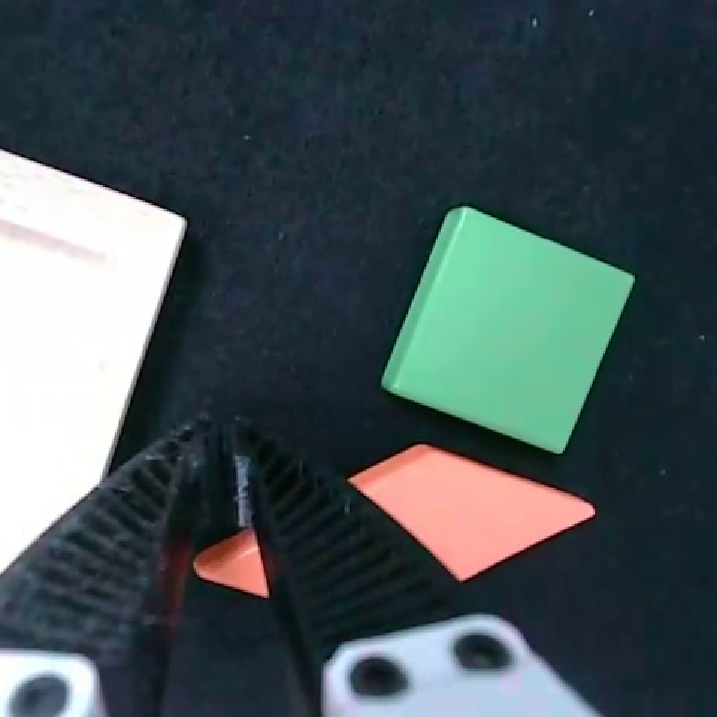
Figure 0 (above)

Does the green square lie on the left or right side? Right.
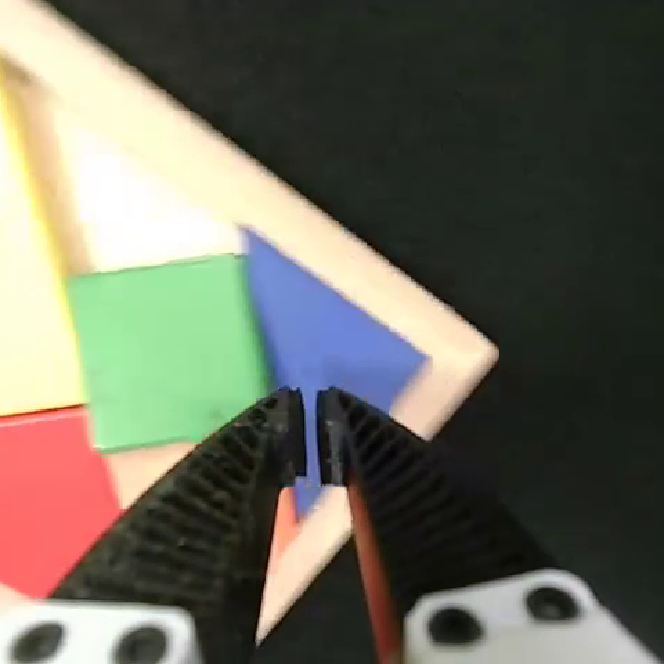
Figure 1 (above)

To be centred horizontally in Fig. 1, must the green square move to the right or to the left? Right.
